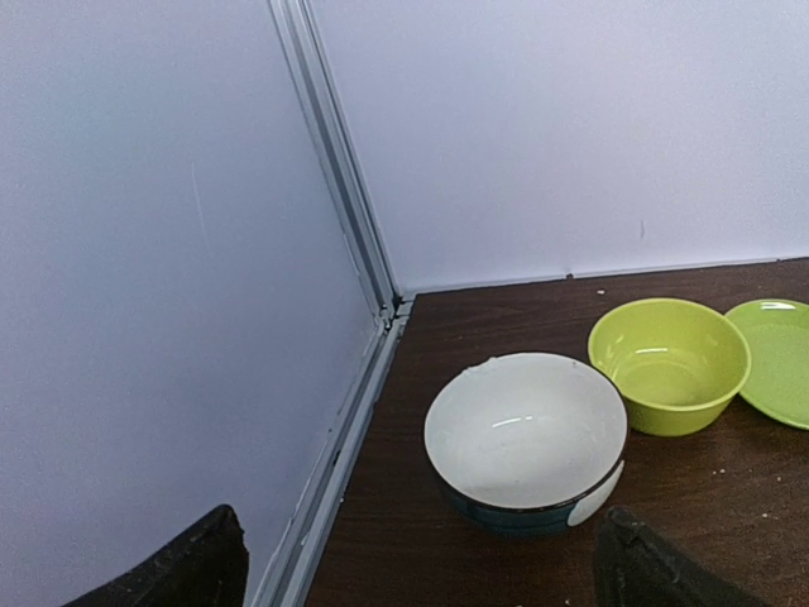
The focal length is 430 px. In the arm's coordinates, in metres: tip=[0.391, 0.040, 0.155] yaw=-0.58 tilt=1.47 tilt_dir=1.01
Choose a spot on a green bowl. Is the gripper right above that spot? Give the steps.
Green bowl: at (675, 357)
Where the gripper would land: below the image
Offset right in the image ≈ 0.172 m
Offset up in the image ≈ 0.175 m
Image right, in the arm's axes = (cos(yaw), sin(yaw)) = (cos(-0.58), sin(-0.58)) = (0.836, -0.548)
Image up, in the arm's axes = (-sin(yaw), cos(yaw)) = (0.548, 0.836)
Move = offset right × image right + offset up × image up = 0.172 × (0.836, -0.548) + 0.175 × (0.548, 0.836) = (0.240, 0.052) m
Goal = tip + move = (0.391, 0.040) + (0.240, 0.052) = (0.631, 0.092) m
Distance to move = √(0.240² + 0.052²) = 0.246 m
Lined up (within 0.02 m)? 0.246 ≥ 0.02, so no
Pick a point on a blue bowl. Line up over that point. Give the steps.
Blue bowl: at (526, 433)
Where the gripper would land: below the image
Offset right in the image ≈ 0.043 m
Offset up in the image ≈ 0.133 m
Image right, in the arm's axes = (cos(yaw), sin(yaw)) = (cos(-0.58), sin(-0.58)) = (0.836, -0.548)
Image up, in the arm's axes = (-sin(yaw), cos(yaw)) = (0.548, 0.836)
Move = offset right × image right + offset up × image up = 0.043 × (0.836, -0.548) + 0.133 × (0.548, 0.836) = (0.109, 0.088) m
Goal = tip + move = (0.391, 0.040) + (0.109, 0.088) = (0.500, 0.128) m
Distance to move = √(0.109² + 0.088²) = 0.140 m
Lined up already (within 0.02 m)? 0.140 ≥ 0.02, so no
